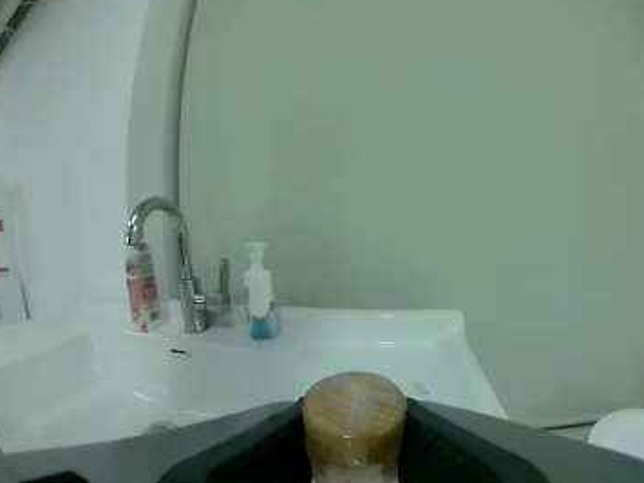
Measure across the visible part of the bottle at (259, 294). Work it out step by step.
True span ≈ 16.9 cm
Opposite edges: (252, 242), (266, 339)
Apparent span = √((266 − 252)² + (339 − 242)²) = 98 px
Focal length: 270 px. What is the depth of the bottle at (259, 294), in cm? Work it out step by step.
Depth = focal length × true span / apparent span = 270 × 16.9 / 98 = 46.6 cm
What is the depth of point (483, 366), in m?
0.62
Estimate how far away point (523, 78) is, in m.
0.52
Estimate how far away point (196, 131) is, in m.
0.69
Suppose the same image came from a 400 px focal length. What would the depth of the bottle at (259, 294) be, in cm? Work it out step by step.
Depth = focal length × true span / apparent span = 400 × 16.9 / 98 = 69.0 cm
